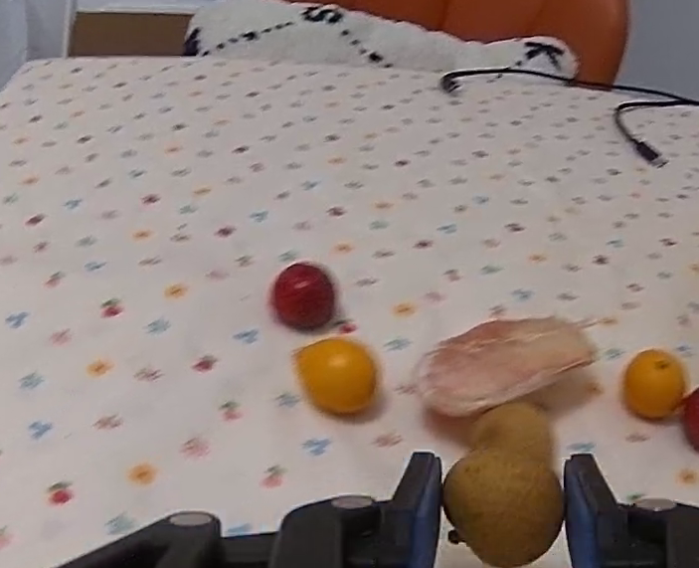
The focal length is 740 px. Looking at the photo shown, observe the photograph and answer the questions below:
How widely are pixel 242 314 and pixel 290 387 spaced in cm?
4.3

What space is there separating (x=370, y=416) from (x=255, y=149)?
20.8cm

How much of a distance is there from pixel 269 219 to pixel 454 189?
0.358 ft

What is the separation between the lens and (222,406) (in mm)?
241

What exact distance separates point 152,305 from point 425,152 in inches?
8.31

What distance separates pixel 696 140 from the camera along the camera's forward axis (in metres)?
0.537

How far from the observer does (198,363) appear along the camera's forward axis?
25.6 centimetres

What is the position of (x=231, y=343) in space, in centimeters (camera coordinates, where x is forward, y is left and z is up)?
(26.8, 4.4, -2.1)

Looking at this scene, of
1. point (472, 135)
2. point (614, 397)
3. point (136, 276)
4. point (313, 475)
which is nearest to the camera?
point (313, 475)

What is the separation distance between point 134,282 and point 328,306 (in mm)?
81

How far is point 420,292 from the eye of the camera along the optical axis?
1.013 feet

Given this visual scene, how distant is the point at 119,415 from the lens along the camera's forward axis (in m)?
0.231

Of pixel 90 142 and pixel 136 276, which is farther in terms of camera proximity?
pixel 90 142

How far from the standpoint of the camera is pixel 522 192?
1.327ft

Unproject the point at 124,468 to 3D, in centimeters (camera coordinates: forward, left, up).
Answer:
(21.4, 7.0, -5.4)

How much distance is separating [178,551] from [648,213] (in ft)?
1.243

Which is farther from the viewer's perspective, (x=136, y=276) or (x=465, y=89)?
(x=465, y=89)

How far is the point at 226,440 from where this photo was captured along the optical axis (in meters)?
0.229

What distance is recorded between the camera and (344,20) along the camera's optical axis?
871mm

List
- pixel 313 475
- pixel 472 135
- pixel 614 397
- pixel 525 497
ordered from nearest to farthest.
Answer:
pixel 525 497, pixel 313 475, pixel 614 397, pixel 472 135

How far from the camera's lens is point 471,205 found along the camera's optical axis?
38.2cm

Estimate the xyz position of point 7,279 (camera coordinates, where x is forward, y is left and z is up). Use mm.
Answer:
(280, 141, 3)

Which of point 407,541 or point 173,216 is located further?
point 173,216
